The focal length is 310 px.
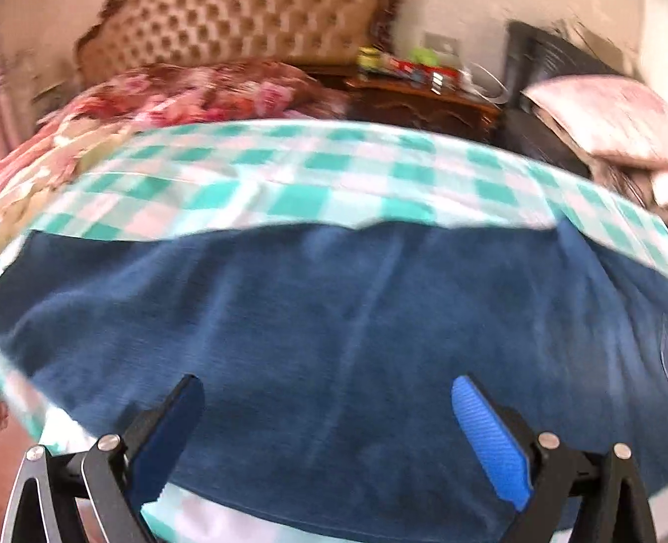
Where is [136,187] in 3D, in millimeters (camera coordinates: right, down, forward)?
(-291, -131, 378)

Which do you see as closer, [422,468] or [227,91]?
[422,468]

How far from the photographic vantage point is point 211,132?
0.513m

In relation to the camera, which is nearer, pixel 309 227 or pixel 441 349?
pixel 441 349

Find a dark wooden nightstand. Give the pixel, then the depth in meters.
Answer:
[425,100], 0.941 meters

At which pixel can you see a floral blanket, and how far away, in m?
(192, 95), 0.780 m

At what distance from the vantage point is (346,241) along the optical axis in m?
0.256

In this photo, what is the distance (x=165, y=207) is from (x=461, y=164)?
0.424 m

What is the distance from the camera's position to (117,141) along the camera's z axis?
552mm

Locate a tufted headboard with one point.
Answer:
[246, 20]

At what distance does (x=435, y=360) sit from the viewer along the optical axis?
193 mm

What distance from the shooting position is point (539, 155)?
2.009 ft

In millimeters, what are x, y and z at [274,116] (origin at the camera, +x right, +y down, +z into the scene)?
(-195, -523, 930)

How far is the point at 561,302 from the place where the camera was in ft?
0.723

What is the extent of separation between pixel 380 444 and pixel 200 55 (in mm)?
1795

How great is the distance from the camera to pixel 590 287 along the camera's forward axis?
218 millimetres

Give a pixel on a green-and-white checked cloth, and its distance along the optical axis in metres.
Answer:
(311,169), 0.394 metres

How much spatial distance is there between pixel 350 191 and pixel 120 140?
1.988 ft

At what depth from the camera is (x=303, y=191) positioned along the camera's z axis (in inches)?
13.96

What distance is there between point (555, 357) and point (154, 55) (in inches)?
81.11

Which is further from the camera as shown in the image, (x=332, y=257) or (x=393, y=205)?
(x=393, y=205)
